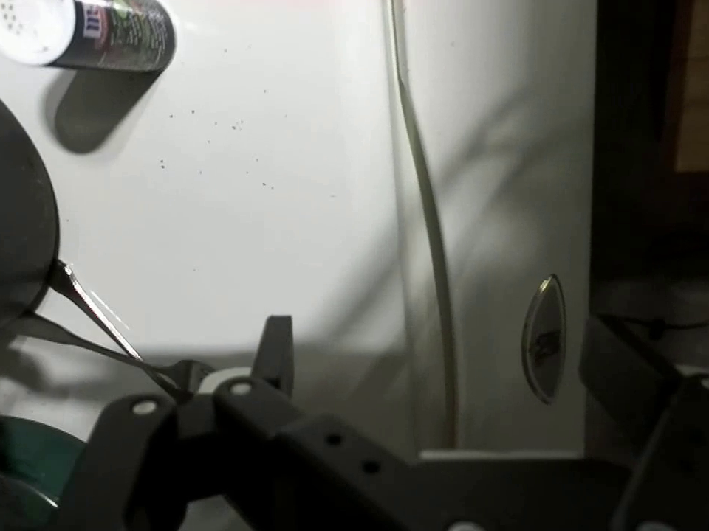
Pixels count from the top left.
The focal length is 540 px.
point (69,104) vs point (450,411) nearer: point (69,104)
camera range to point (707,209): 122.8 cm
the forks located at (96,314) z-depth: 34.3 cm
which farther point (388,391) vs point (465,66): point (388,391)
